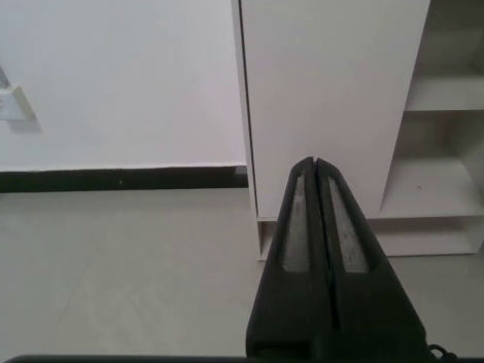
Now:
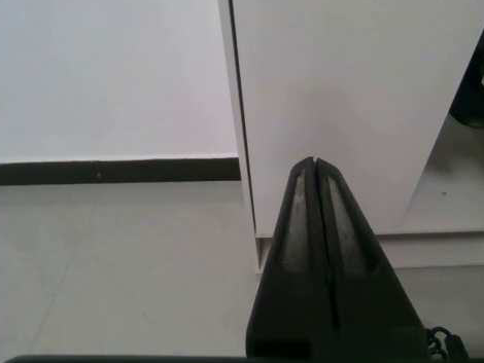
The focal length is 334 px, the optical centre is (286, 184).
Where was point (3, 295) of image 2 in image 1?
[37, 279]
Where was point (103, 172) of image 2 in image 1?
[125, 178]
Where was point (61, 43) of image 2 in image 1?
[103, 67]
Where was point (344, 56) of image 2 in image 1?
[325, 62]
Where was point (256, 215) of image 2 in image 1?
[261, 197]
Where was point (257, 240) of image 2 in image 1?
[259, 224]
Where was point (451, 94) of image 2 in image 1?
[406, 90]
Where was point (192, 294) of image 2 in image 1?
[203, 277]
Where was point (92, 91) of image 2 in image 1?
[123, 106]
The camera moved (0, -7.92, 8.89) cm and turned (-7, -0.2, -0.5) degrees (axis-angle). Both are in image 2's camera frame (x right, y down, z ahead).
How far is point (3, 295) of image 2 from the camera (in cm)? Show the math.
Match in image 1: (37, 279)
Lens distortion: too large to triangulate
Estimated depth: about 50.8 cm
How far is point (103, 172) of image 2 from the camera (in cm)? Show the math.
Match in image 1: (125, 178)
Lens distortion: small
Without the rotation = (125, 178) rotated by (7, 0.2, 0.5) degrees = (125, 136)
Parallax in y = 136 - 172 = -36 px
Pixels from centre = 136 - 184 = -48 px
Depth = (focal length * move down - pixels from centre * move ahead) / parallax = (334 * (-7.92) - (-48) * 8.89) / (-36) = (-2645.28 - (-426.72)) / (-36) = -2218.56 / (-36) = 61.6 cm
